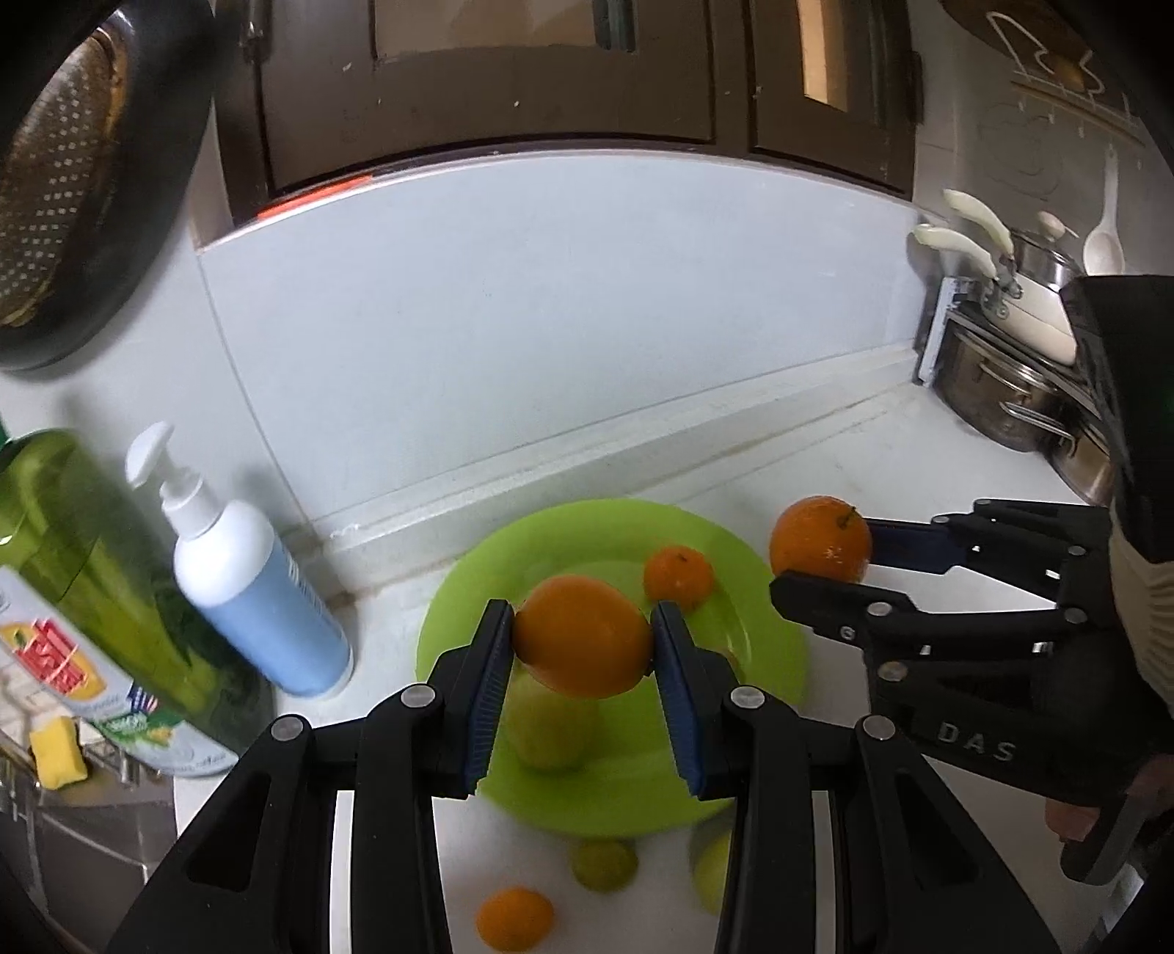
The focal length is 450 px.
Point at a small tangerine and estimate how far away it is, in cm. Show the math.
Location: (677, 577)
Edge pixels: (643, 567), (716, 588)
Apparent size = sqrt((716 - 643)^2 + (588 - 567)^2) = 76 px
Physical size: about 4.5 cm
Depth = focal length * physical size / apparent size = 450 * 4.5 / 76 = 26.6 cm
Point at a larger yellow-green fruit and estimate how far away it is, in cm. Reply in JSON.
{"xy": [710, 867], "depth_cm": 13.5}
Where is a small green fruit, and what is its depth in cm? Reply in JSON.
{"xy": [604, 864], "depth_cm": 14.5}
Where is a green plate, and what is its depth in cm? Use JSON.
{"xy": [764, 661], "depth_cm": 22.5}
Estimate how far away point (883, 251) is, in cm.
34.7
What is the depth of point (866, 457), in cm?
37.7
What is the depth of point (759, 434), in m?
0.393
